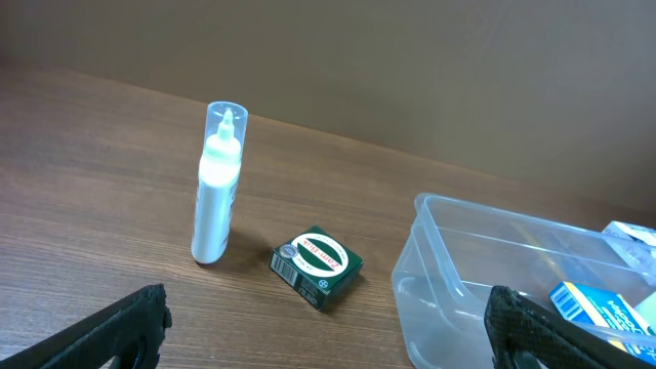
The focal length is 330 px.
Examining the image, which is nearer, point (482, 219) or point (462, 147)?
point (482, 219)

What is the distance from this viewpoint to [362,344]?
0.272 m

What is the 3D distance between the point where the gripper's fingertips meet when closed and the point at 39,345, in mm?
63

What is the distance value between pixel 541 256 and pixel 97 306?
413mm

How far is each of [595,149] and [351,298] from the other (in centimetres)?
63.9

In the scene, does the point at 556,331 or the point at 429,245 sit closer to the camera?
the point at 556,331

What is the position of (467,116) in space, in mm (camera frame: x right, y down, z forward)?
(255, -126, 608)

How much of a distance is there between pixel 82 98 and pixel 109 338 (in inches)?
21.00

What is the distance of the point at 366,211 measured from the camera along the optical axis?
43.7 cm

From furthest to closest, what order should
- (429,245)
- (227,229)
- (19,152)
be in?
1. (19,152)
2. (227,229)
3. (429,245)

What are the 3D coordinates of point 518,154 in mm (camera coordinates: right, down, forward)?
(375, -61, 654)

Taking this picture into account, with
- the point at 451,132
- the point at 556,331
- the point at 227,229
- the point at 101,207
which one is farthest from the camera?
the point at 451,132

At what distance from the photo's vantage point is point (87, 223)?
297mm

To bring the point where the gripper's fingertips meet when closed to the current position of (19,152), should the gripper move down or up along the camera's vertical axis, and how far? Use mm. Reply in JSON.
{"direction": "up", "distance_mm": 69}

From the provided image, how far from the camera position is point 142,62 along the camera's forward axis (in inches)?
21.25

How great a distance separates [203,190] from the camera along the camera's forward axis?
0.251 m

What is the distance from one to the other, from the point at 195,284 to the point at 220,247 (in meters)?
0.036

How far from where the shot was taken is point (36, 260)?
0.254 metres

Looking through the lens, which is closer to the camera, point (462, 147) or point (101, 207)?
point (101, 207)

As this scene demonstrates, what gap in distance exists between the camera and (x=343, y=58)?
0.547 m

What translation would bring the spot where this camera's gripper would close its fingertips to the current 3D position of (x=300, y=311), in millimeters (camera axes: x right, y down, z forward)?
(-23, 74, 188)

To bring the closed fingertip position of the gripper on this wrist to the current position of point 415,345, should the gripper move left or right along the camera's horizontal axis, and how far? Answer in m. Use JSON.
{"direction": "right", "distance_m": 0.073}

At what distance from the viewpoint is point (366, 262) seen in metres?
0.356

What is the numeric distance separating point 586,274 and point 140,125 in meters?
0.586

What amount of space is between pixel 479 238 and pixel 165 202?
326mm

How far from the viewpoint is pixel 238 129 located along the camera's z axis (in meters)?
0.255

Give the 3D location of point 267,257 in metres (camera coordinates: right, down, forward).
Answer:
(-0.060, 0.070, 0.323)
